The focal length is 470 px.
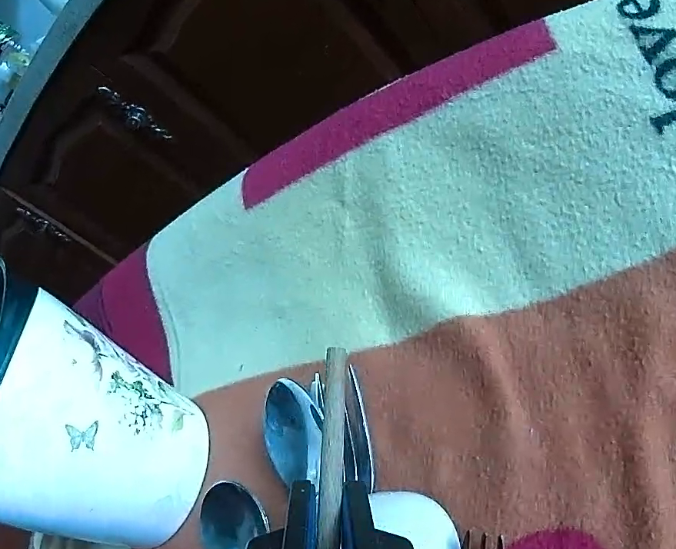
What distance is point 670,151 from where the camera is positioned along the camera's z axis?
0.414 feet

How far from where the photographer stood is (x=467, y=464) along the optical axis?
0.135 m

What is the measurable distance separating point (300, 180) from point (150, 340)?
0.507 feet

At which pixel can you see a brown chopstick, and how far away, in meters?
[334, 415], 0.131 meters

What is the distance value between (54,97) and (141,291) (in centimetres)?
56.7

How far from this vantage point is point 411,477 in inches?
5.71

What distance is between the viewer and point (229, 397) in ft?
0.766

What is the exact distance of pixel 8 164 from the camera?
2.467 ft

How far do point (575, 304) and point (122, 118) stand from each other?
0.725 meters

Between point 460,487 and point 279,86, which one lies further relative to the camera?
point 279,86

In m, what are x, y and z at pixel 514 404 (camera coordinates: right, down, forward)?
(0.055, 0.038, 0.137)

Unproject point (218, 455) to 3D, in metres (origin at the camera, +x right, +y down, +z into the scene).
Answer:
(-0.059, 0.088, 0.216)

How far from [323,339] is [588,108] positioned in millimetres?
144

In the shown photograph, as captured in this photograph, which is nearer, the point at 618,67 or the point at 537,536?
the point at 537,536

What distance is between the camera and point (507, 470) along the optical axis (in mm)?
125

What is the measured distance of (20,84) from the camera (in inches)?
23.31

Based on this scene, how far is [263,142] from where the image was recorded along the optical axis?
705 millimetres

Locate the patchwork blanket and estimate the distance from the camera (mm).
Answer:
[659,369], 112 mm

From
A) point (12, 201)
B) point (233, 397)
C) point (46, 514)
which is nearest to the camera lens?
point (46, 514)
